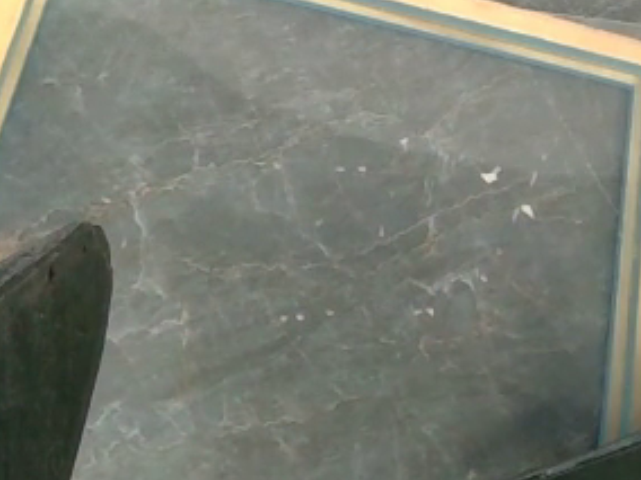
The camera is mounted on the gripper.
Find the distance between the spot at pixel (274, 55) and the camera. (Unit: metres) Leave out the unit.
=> 0.478
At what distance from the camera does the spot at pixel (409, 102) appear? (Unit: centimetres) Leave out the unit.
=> 48.2
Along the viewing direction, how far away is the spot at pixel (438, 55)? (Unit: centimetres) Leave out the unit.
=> 49.0
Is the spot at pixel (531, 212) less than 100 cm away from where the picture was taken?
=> yes
